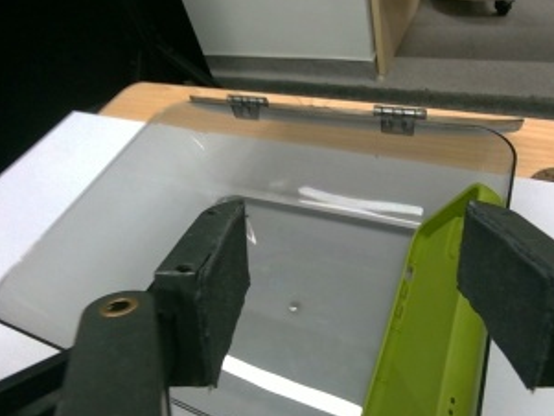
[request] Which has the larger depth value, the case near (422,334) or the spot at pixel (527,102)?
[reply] the spot at pixel (527,102)
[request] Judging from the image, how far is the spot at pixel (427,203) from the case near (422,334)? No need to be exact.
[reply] 12cm
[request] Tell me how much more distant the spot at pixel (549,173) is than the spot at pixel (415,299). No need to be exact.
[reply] 7cm
